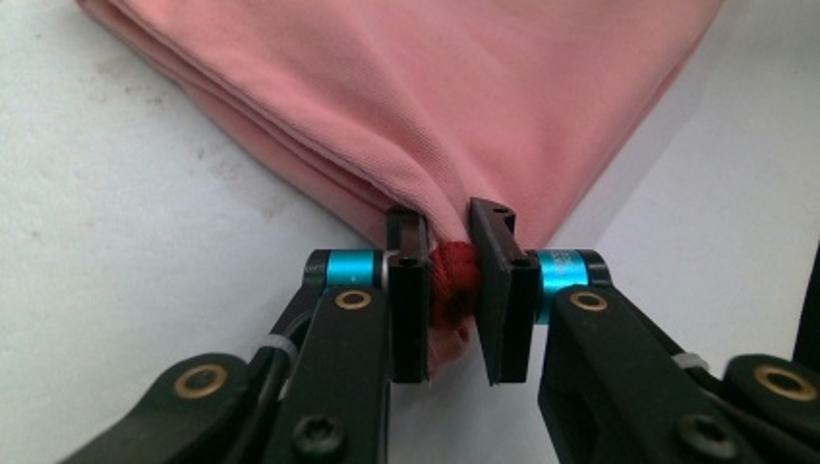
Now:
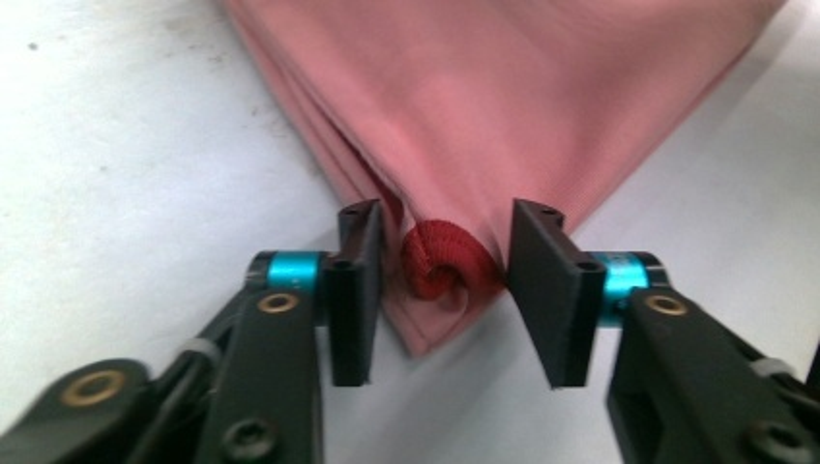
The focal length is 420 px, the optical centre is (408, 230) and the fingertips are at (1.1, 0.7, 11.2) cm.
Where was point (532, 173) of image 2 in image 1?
[503, 186]
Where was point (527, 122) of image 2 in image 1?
[489, 137]
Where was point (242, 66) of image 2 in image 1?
[183, 106]
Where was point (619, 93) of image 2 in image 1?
[579, 97]
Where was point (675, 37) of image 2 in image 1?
[630, 34]
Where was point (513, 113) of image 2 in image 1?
[474, 128]
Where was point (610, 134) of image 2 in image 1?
[572, 139]
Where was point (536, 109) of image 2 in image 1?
[497, 121]
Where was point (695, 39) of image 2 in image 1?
[648, 34]
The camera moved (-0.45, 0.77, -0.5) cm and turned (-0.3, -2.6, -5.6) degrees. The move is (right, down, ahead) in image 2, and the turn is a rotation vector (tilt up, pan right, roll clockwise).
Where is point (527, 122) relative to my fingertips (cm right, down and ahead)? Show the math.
Same point in image 1: (489, 137)
Lens distortion: small
With the camera's turn undone = (489, 137) rotated by (0.3, 2.6, 5.6) degrees = (518, 143)
Shift in y = 143 - 122 = 21 px
Pixels from centre = 143 - 230 = -87 px
Depth = (focal length × move down - pixels from centre × move ahead) / shift = (420 × 0.77 - (-87) × (-0.5)) / 21 = (323.4 - 43.5) / 21 = 279.9 / 21 = 13.3 cm
Right of the camera = (x - centre x) × depth / focal length = (527 - 408) × 13.3 / 420 = 3.8 cm
Down from the camera = (y - centre y) × depth / focal length = (122 - 230) × 13.3 / 420 = -3.4 cm
Offset = (right, down, depth) - fingertips = (3.8, -3.4, 13.3) - (1.1, 0.7, 11.2) = (2.7, -4.1, 2.1) cm
Would closing now pinch that exact spot? no
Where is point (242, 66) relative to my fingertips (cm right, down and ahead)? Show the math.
Same point in image 1: (183, 106)
Lens distortion: small
With the camera's turn undone = (183, 106) rotated by (0.3, 2.6, 5.6) degrees = (219, 86)
Shift in x = 219 - 242 = -23 px
Pixels from centre = 219 - 408 = -189 px
Depth = (focal length × move right - pixels from centre × move ahead) / shift = (420 × (-0.45) - (-189) × (-0.5)) / (-23) = (-189 - 94.5) / (-23) = -283.5 / (-23) = 12.3 cm
Right of the camera = (x - centre x) × depth / focal length = (242 - 408) × 12.3 / 420 = -4.9 cm
Down from the camera = (y - centre y) × depth / focal length = (66 - 230) × 12.3 / 420 = -4.8 cm
Offset = (right, down, depth) - fingertips = (-4.9, -4.8, 12.3) - (1.1, 0.7, 11.2) = (-6.0, -5.5, 1.1) cm
Would closing now pinch that exact spot? no
